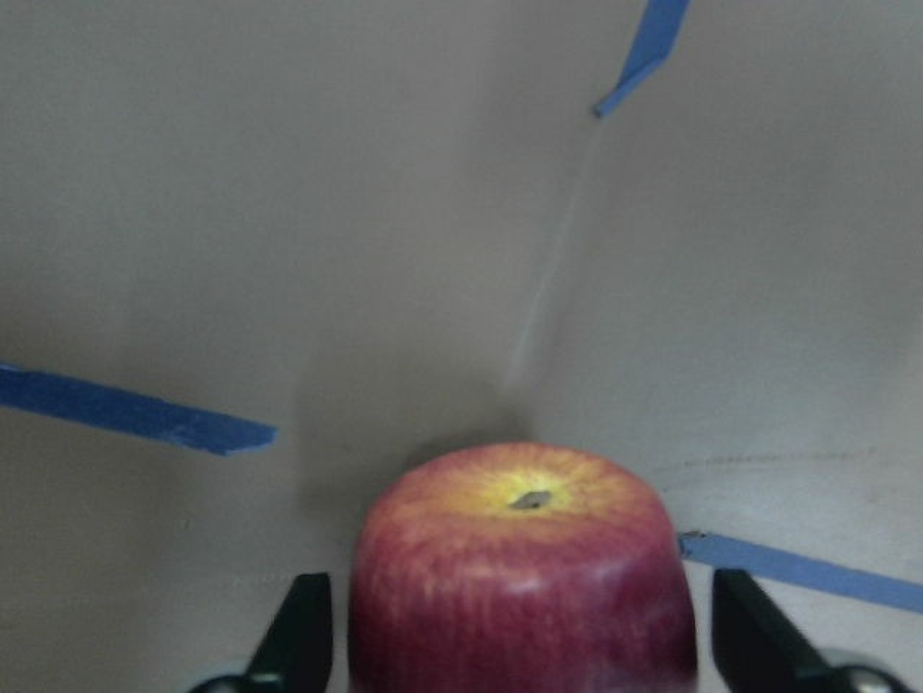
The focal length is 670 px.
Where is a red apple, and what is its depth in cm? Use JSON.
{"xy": [517, 569], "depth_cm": 11.5}
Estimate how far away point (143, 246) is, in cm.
14.6
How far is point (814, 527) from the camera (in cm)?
20.5
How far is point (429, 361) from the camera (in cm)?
16.6
